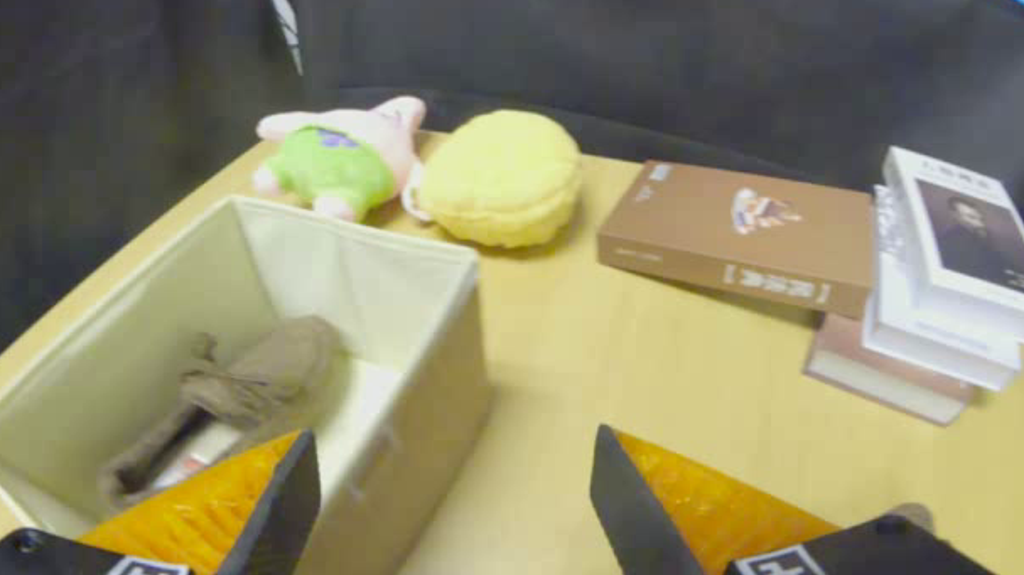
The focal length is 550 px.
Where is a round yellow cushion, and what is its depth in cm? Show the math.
Pixel: (503, 171)
Endpoints: (425, 160), (578, 194)
Size in the image = √((578 − 425)² + (194 − 160)²) = 157 px
True size ≈ 15.3 cm
Distance = focal length × true size / size in the image = 550 × 15.3 / 157 = 53.6 cm
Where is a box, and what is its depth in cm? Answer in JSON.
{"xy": [765, 238], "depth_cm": 45.2}
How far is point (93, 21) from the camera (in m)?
0.56
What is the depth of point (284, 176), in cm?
54.9
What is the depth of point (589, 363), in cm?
43.6
